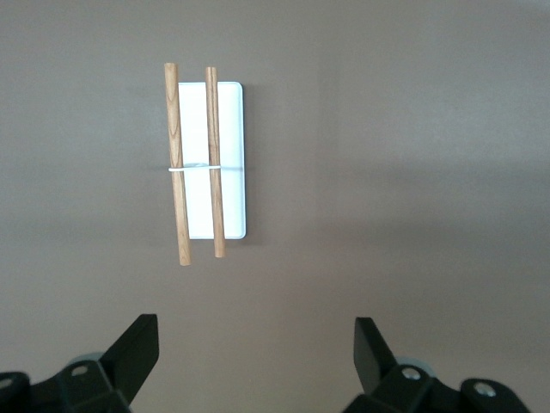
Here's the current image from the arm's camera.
- Give the depth of the spot at pixel (455, 150) relative to the camera. Report lengths in centimeters. Leave out the unit.
= 51.2
- Does the spot at pixel (44, 193) lie beyond 31 centimeters of the camera? (yes/no)
= yes
- Between the spot at pixel (455, 150) and the spot at pixel (44, 193), what's the distance (centimeters)? Leave out the unit.
= 65.7
- I'd like to know the distance between the spot at pixel (535, 385) and the spot at pixel (182, 342). Report lengths in centimeters. Leave out the unit.
= 62.5
- The spot at pixel (255, 232) from the spot at pixel (168, 353), distance (centimeters)? Leave out the unit.
= 27.1
- Checking: how far is the spot at pixel (453, 181) from my camera right now (centimeters)? Leave out the unit.
= 52.1
- What's the depth to the spot at pixel (535, 385) (centimeters)? Leave out the unit.
= 58.3
